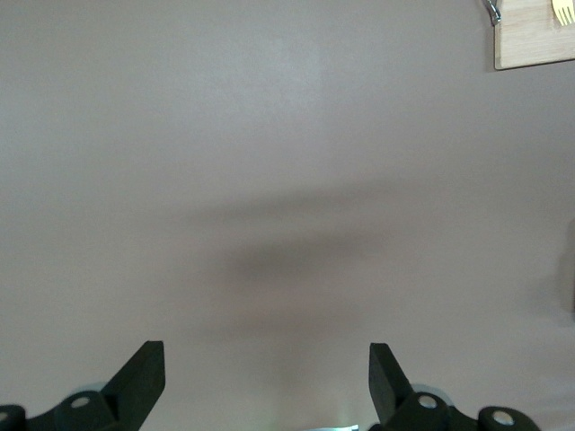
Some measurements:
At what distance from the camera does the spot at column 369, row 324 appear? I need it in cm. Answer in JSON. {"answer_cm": 60.5}
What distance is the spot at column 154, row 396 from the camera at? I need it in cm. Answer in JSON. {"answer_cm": 14.1}
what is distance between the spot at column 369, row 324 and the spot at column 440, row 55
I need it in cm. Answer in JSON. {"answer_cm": 43.9}
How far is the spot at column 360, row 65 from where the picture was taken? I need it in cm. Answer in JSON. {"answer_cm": 49.4}
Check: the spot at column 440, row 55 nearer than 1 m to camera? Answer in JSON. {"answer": true}
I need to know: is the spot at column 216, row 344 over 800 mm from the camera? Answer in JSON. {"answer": false}
